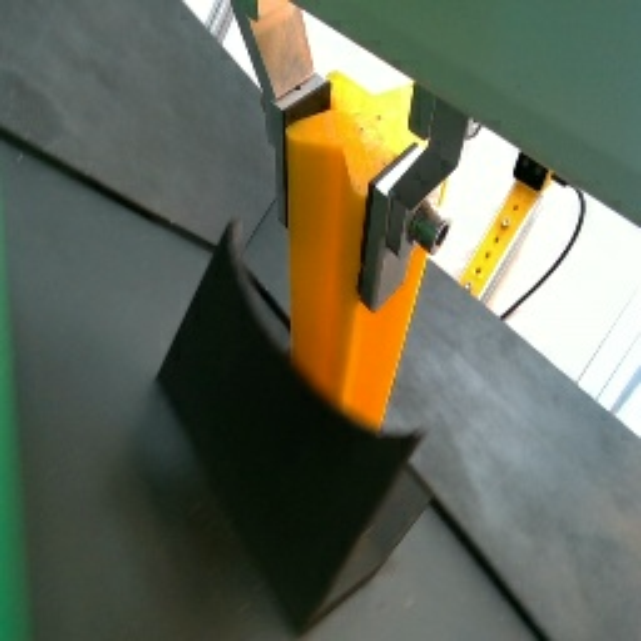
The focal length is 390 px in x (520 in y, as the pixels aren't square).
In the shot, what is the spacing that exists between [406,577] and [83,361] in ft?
0.638

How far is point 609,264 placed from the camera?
1.609 feet

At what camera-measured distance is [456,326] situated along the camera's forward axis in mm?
446

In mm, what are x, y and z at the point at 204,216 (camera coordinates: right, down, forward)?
(-126, -92, 452)

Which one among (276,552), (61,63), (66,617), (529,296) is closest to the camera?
(66,617)

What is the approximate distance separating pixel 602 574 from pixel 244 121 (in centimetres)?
52.2

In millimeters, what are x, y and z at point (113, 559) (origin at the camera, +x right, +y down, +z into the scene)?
(-61, 55, 120)

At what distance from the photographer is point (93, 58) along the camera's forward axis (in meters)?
0.350

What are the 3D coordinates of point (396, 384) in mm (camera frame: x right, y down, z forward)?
(86, 47, 401)

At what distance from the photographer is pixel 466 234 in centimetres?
58.4

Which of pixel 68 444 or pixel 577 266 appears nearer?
pixel 68 444

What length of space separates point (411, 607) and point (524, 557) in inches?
6.34

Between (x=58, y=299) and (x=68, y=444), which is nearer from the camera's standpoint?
(x=68, y=444)

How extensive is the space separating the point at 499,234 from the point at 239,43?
28.15 inches

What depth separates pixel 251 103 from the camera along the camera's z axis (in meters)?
0.536

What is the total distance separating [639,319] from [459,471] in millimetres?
287

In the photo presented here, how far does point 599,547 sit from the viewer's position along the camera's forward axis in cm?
32.1

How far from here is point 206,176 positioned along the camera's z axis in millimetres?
458

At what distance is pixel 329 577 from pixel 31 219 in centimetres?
23.4

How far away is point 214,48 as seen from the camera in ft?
1.584

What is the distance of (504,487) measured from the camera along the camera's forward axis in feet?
1.131

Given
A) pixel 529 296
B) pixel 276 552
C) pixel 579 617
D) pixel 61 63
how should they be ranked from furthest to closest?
pixel 529 296 > pixel 61 63 > pixel 579 617 > pixel 276 552

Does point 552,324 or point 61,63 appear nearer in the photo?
point 61,63
